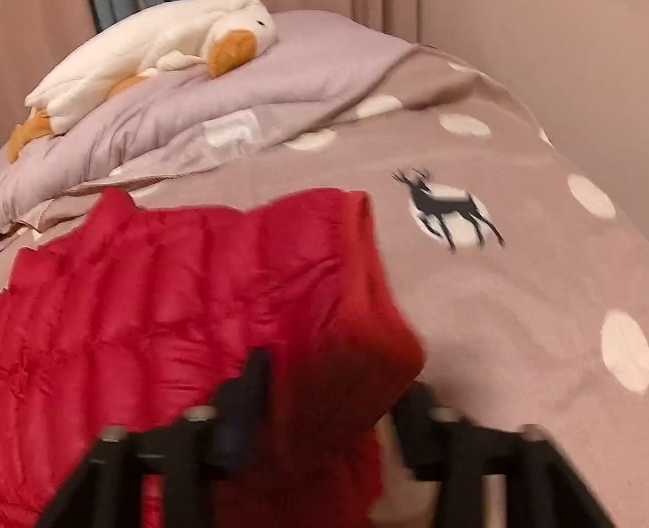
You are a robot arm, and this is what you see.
greater camera distance (point x=116, y=65, point x=502, y=200): point x=116, y=65
est. distance point x=229, y=447 to point x=116, y=65: 634 millimetres
point x=229, y=447/point x=310, y=89 closer to camera: point x=229, y=447
point x=515, y=181 depth estimate: 247 millimetres
range point x=515, y=181 to point x=502, y=200: 41 millimetres
line length point x=501, y=415 to point x=522, y=233: 144 millimetres
depth reading for point x=522, y=233: 205 millimetres
point x=501, y=415 distance from lens: 128 millimetres
